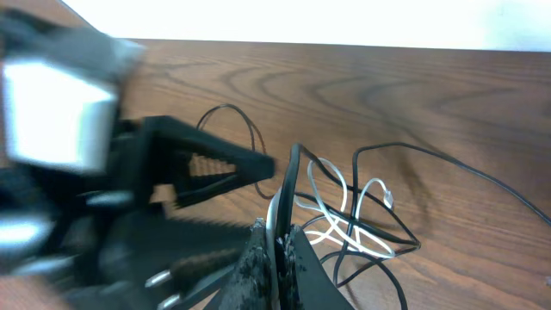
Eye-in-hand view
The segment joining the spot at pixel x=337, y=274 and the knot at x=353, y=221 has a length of 7.6 cm.
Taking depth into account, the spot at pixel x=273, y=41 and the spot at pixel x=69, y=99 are 54.4 cm apart.
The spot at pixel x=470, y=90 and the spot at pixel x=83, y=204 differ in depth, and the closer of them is the spot at pixel x=83, y=204.
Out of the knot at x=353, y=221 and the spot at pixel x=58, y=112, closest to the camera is the spot at pixel x=58, y=112.
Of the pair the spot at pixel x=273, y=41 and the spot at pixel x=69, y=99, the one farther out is the spot at pixel x=273, y=41.
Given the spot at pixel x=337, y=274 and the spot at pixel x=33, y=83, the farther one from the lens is the spot at pixel x=337, y=274.
